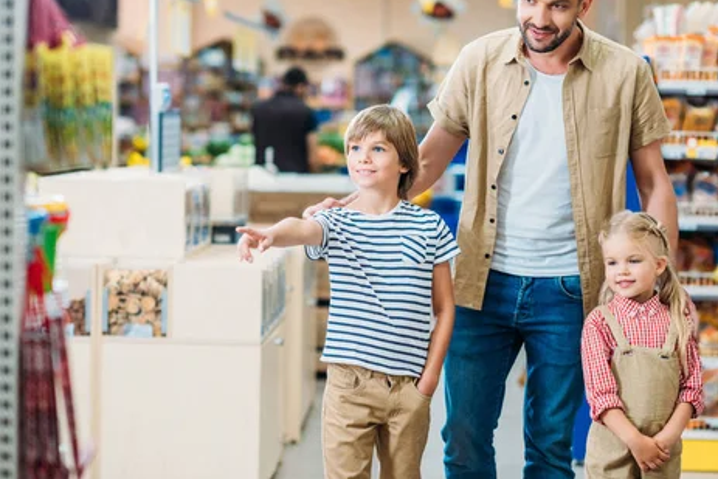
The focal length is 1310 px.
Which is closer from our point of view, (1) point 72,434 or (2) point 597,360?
(1) point 72,434

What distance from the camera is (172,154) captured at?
543 centimetres

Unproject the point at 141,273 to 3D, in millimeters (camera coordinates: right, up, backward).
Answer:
(-778, -122, -4722)

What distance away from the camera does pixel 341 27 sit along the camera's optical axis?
2377 centimetres

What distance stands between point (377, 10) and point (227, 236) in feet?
61.9

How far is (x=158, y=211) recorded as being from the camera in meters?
4.76

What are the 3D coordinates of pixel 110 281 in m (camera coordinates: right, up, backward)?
(-0.89, -0.15, -4.71)

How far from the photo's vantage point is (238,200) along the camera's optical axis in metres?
5.68

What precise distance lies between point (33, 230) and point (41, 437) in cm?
38

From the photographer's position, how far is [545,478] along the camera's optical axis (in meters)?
3.53

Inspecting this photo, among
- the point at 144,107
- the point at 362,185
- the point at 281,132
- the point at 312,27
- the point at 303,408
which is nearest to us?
the point at 362,185

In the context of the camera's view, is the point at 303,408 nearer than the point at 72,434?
No

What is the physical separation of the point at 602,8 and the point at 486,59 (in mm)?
18979

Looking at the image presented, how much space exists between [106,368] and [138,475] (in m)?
0.41

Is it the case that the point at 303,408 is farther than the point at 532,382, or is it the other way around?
the point at 303,408

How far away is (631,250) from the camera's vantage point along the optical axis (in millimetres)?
3317

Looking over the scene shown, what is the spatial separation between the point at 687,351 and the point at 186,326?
196 centimetres

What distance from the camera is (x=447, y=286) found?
3.38m

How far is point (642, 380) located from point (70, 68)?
171cm

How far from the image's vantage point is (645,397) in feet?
11.0

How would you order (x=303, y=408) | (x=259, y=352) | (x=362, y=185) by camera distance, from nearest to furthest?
1. (x=362, y=185)
2. (x=259, y=352)
3. (x=303, y=408)

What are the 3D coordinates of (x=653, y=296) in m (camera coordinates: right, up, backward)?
(0.77, -0.15, -3.43)

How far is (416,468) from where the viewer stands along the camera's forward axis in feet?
11.0
